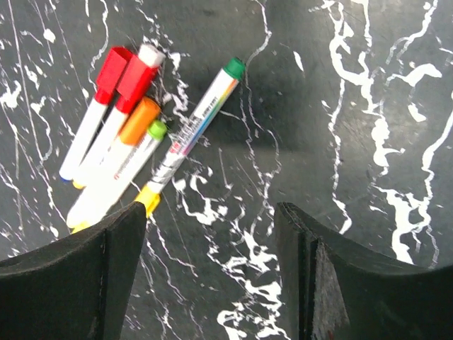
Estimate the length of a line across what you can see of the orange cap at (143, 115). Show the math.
True size ≈ 3.2 cm
Endpoints: (124, 143), (154, 100)
Size in pixels = sqrt((154 - 124)^2 + (143 - 100)^2) = 52 px
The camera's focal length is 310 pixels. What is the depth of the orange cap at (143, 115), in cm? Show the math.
Distance from the camera = focal length * true size / size in pixels = 310 * 3.2 / 52 = 19.1 cm
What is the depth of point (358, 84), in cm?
16.2
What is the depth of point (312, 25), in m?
0.152
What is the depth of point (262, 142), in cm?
18.6
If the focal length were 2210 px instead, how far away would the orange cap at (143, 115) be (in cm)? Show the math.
Distance from the camera = focal length * true size / size in pixels = 2210 * 3.2 / 52 = 136.0 cm
